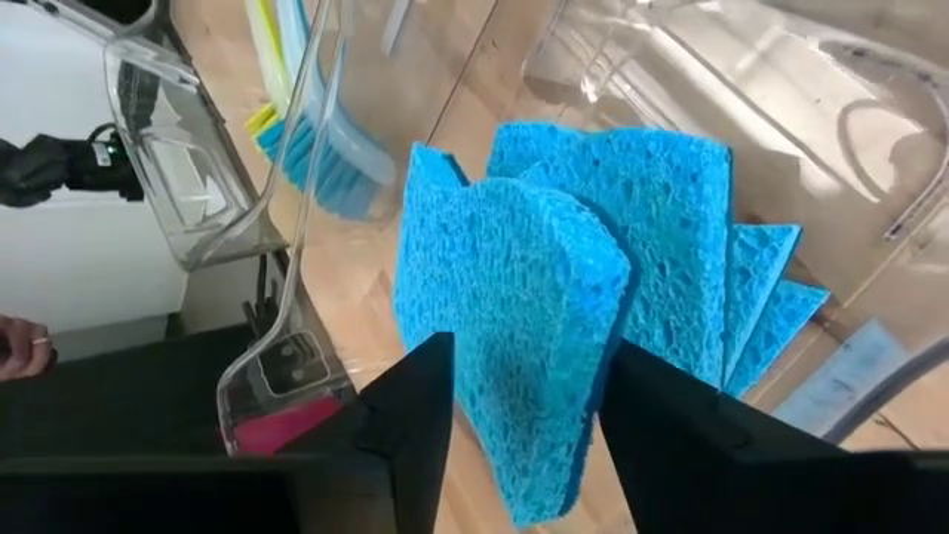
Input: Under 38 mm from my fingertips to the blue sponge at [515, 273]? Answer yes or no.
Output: yes
